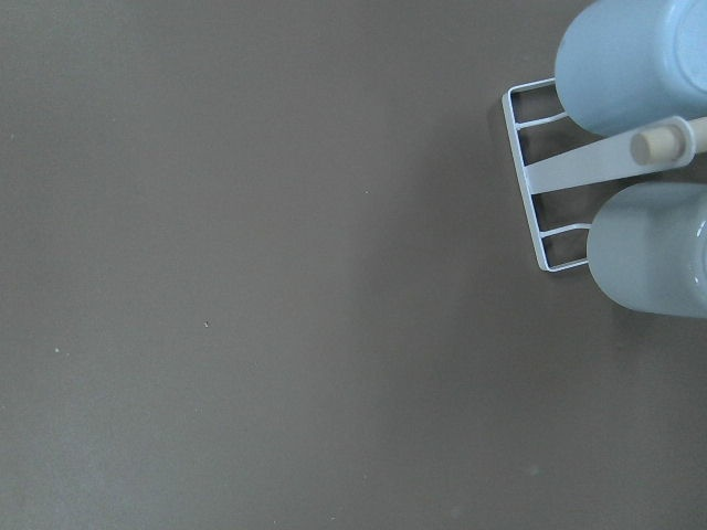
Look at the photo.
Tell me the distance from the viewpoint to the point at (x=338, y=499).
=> ~38.4 cm
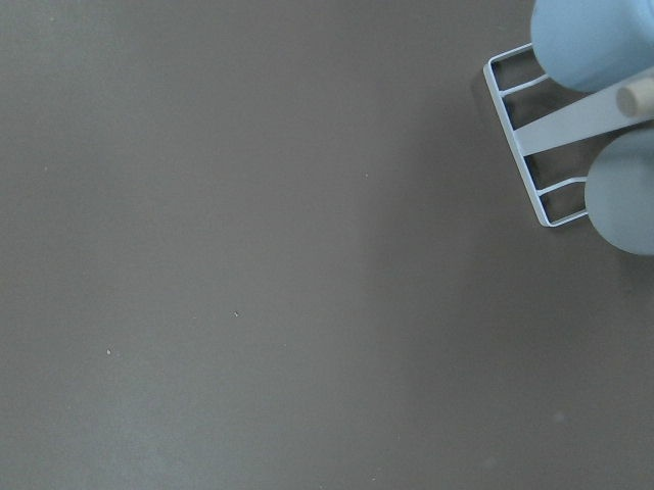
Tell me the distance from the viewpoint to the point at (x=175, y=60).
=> ~36.6 cm
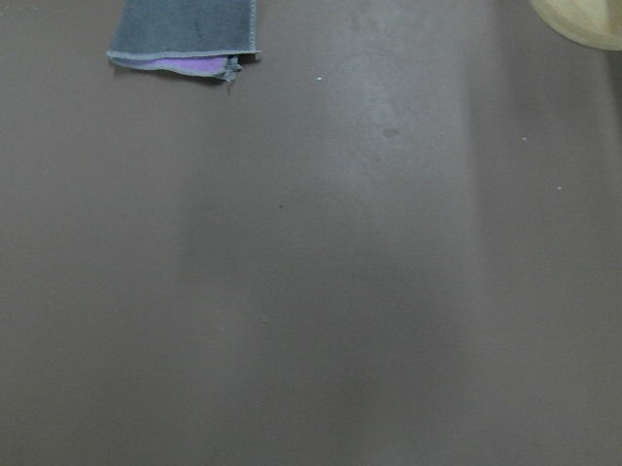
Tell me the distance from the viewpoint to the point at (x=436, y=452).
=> ~32.0 cm
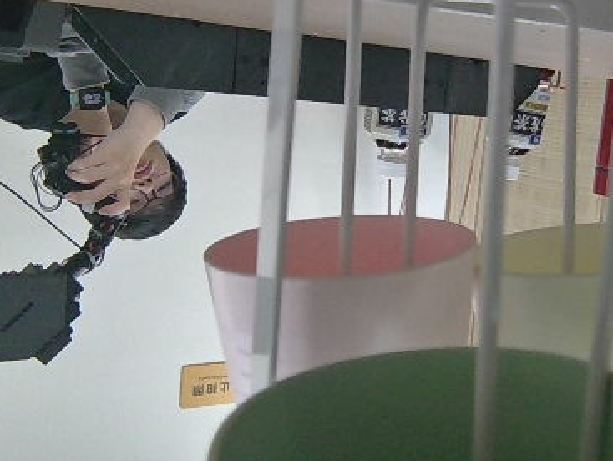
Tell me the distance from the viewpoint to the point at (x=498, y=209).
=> ~12.7 cm
